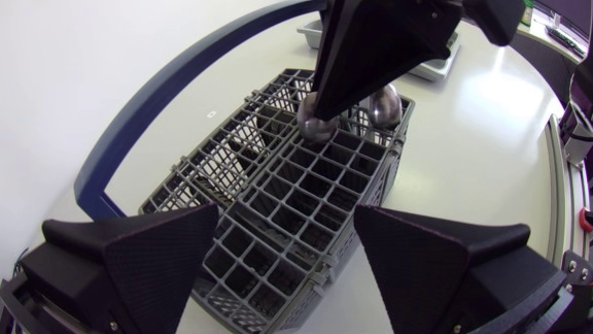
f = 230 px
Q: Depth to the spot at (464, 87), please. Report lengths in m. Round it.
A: ~0.35 meters
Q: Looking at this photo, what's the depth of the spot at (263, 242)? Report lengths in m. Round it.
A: ~0.14 meters
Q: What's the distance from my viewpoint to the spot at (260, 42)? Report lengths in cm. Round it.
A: ~62 centimeters
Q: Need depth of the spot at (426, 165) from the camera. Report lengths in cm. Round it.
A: ~27 centimeters
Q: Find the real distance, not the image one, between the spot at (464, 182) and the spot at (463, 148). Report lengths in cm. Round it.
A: ~6 centimeters
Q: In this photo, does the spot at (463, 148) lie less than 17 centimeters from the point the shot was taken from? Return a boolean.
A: false
